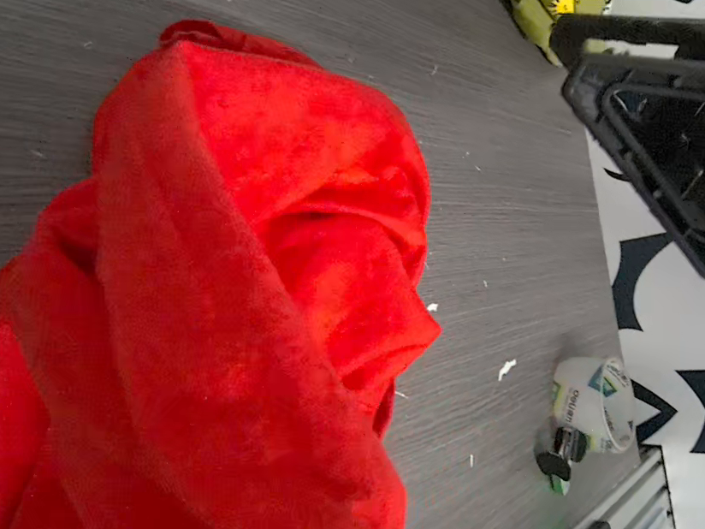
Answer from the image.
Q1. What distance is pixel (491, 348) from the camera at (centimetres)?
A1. 48.8 centimetres

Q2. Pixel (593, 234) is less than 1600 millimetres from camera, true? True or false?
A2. true

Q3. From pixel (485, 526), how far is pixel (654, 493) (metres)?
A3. 0.388 metres

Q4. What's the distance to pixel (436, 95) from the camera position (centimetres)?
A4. 48.4 centimetres

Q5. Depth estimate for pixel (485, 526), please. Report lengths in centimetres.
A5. 44.3 centimetres

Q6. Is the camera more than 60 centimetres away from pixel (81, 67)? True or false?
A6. false

